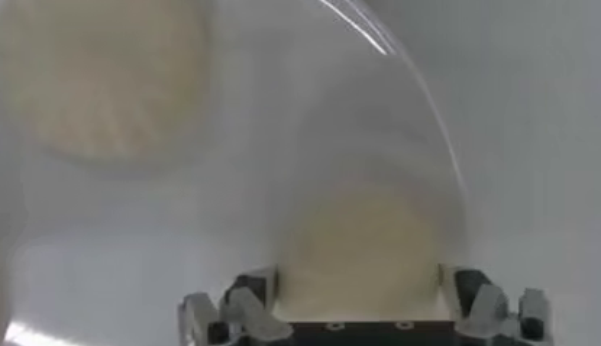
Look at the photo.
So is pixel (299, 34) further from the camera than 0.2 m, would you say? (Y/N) Y.
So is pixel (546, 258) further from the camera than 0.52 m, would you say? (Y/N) N.
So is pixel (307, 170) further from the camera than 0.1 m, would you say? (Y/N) Y.
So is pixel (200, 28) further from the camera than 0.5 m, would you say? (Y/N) N.
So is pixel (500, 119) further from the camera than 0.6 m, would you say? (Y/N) N.
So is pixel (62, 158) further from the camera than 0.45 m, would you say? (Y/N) N.
